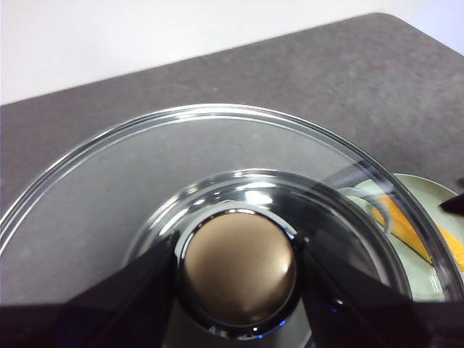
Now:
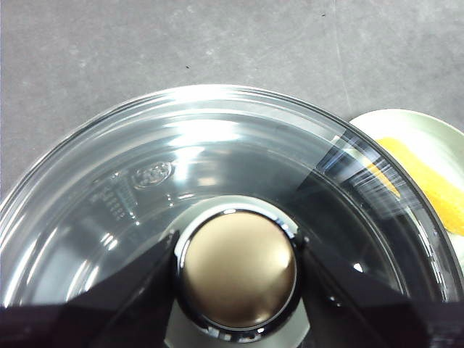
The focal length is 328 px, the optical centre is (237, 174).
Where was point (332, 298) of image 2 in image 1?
on the gripper
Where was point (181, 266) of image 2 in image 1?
moved
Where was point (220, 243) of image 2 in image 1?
moved
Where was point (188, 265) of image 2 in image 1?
moved
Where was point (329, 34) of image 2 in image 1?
[347, 119]
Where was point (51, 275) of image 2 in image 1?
hidden
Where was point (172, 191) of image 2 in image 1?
hidden
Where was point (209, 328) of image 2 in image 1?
moved
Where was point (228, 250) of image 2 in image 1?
moved
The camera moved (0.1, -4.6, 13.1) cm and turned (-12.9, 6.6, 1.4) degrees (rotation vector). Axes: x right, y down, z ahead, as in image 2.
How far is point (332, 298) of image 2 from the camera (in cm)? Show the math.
Same point in image 1: it moves with the camera, so can't triangulate
Estimated depth ≈ 8.8 cm
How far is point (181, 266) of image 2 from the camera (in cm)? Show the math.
Same point in image 1: it moved, so can't triangulate
Estimated depth ≈ 10.7 cm
